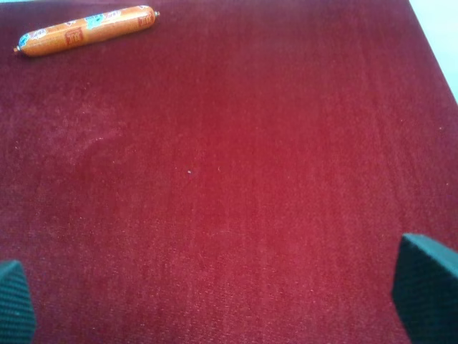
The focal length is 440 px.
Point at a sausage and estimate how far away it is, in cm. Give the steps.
Pixel: (86, 31)
Opposite edges: (13, 48), (159, 13)
Size in pixels = √((159 − 13)² + (48 − 13)²) = 150 px
Real size ≈ 18.1 cm
Distance from the camera = focal length × real size / size in pixels = 440 × 18.1 / 150 = 53.1 cm
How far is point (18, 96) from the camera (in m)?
0.501
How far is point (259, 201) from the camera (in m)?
0.429
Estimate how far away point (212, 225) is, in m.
0.413
